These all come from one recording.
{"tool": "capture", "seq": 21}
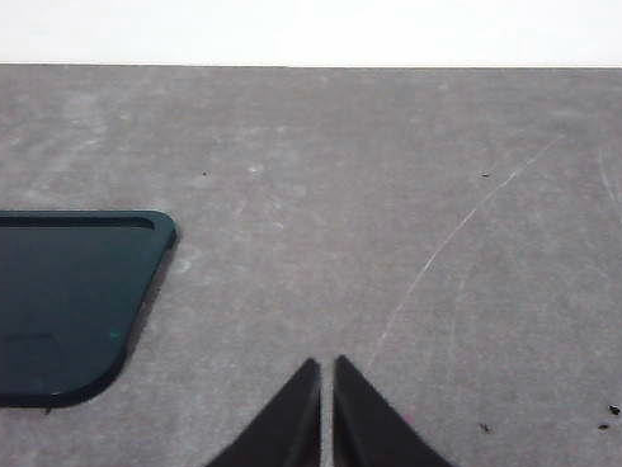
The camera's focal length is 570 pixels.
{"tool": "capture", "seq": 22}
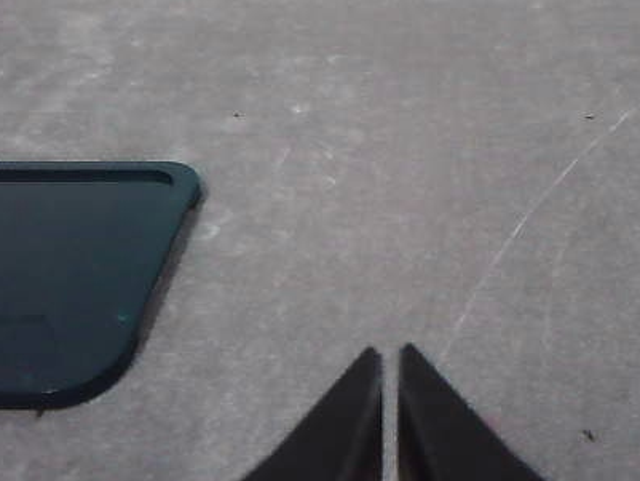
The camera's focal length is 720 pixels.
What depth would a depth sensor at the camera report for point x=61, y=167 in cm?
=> 40 centimeters.
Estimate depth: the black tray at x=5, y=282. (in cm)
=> 33 centimeters.
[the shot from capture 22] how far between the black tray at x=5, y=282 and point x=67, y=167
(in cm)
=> 9 centimeters.
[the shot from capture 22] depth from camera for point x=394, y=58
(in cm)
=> 52 centimeters.
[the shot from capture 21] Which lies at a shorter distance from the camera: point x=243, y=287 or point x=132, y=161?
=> Point x=243, y=287.
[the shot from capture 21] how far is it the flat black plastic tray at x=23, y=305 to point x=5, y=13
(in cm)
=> 50 centimeters.
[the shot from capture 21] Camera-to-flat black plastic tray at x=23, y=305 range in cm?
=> 32 centimeters.
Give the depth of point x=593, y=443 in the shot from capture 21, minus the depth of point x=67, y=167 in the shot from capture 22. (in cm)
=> -16 centimeters.
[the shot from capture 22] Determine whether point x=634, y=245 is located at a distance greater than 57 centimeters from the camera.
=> No.
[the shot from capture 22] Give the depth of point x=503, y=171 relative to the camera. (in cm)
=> 39 centimeters.
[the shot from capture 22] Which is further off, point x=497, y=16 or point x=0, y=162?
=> Point x=497, y=16.
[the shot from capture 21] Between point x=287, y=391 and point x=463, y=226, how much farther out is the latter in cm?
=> 29 centimeters.
